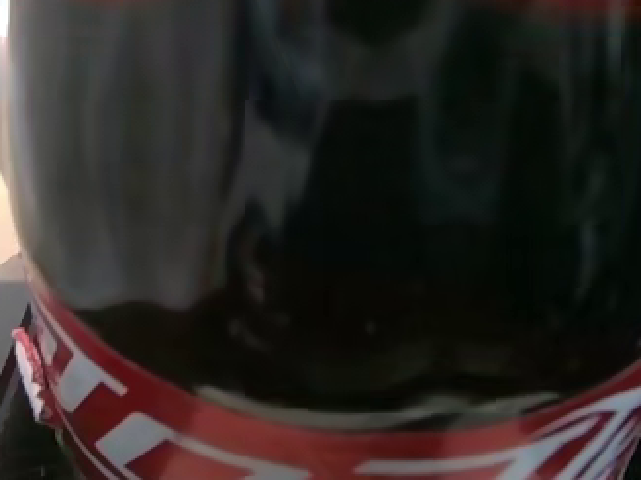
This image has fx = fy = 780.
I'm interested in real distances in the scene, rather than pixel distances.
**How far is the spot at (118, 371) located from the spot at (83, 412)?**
approx. 0.007 m

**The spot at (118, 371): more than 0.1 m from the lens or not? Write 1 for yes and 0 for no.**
0

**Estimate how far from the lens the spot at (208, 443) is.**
approx. 0.057 m

